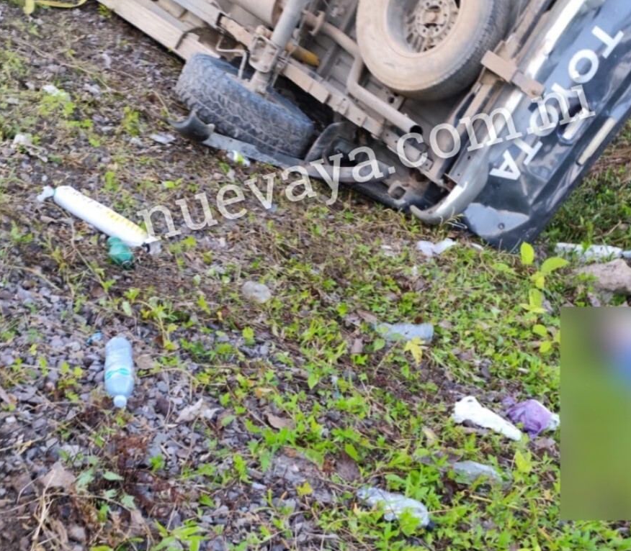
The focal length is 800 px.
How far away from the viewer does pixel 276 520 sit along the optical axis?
2398 millimetres

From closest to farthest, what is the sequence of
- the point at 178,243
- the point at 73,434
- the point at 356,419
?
1. the point at 73,434
2. the point at 356,419
3. the point at 178,243

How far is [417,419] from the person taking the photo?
9.98 ft

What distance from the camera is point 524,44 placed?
164 inches

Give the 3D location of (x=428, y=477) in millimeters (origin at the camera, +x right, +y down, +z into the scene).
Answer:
(385, 693, 2717)

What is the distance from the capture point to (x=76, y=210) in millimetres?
3406

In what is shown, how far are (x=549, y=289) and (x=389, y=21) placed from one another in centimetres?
170

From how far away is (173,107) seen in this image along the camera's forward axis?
15.6 feet

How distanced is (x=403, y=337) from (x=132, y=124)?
1972 mm

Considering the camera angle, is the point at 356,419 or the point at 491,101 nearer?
the point at 356,419

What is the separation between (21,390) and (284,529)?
90 centimetres

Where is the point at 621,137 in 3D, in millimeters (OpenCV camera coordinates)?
(2459, -1113, 6349)

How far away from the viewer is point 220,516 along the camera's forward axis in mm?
2351

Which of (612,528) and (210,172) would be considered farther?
(210,172)

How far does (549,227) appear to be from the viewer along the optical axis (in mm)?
5142

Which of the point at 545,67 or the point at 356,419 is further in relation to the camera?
the point at 545,67

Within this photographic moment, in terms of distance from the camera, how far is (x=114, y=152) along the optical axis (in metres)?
4.06

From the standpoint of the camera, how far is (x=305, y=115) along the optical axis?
4764 millimetres

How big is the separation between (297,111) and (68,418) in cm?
270

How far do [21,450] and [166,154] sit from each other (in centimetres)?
229

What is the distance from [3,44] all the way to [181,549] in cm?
358

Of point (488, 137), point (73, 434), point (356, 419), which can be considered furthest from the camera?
point (488, 137)

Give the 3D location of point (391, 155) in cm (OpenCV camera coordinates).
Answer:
(45, -71, 477)
